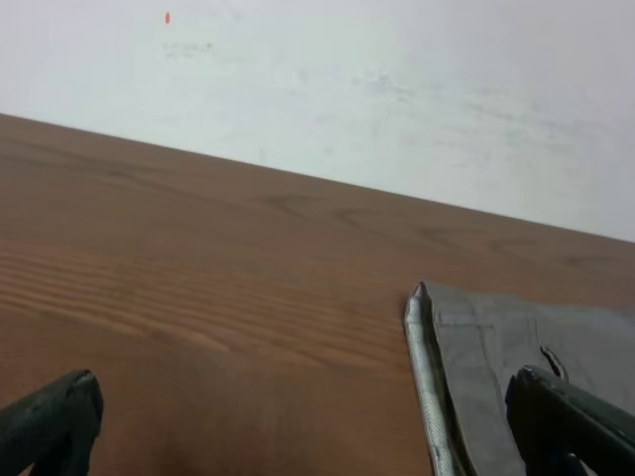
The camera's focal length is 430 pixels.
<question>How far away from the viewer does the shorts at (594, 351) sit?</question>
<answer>410 mm.</answer>
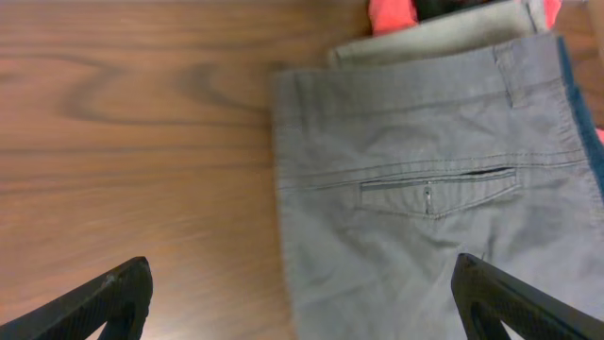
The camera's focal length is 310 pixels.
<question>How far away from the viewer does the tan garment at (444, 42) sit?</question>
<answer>251 mm.</answer>
